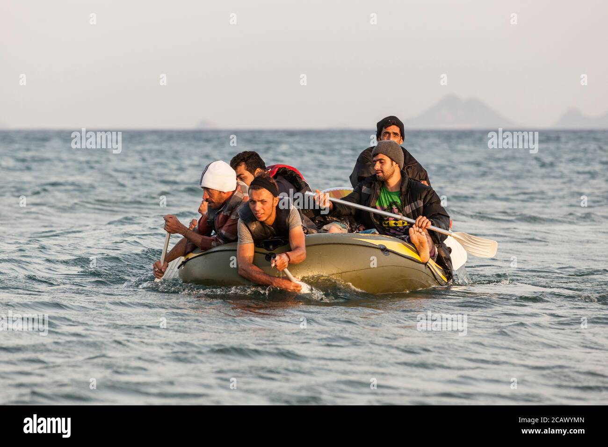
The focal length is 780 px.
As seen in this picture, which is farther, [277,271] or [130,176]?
[130,176]

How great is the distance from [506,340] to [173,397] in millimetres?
2773

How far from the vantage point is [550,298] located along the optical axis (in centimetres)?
786

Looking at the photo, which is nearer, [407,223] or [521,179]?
[407,223]

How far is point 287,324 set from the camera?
6352 millimetres

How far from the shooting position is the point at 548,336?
623 cm

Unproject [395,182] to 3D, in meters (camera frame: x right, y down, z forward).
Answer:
(0.93, -0.42, 7.94)

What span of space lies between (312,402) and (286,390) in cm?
25

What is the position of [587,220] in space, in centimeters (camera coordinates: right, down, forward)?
(552, -6, 1517)

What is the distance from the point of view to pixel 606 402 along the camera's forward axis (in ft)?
15.4

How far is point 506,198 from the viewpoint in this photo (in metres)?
19.6

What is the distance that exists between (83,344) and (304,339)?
5.34 feet

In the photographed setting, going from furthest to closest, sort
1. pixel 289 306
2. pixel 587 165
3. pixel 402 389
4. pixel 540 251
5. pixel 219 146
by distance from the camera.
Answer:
pixel 219 146, pixel 587 165, pixel 540 251, pixel 289 306, pixel 402 389

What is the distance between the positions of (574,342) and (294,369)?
233 centimetres

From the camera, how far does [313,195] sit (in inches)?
309

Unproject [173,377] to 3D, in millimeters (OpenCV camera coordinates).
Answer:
(-835, 982, 4969)

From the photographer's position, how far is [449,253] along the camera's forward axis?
841 cm

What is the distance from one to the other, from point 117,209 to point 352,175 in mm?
9386

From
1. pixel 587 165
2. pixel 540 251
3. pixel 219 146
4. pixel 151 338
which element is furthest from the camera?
pixel 219 146

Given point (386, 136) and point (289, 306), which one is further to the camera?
point (386, 136)

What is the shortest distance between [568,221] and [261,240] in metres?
9.62

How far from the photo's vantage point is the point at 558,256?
36.4ft

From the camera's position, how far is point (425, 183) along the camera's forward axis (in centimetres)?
873
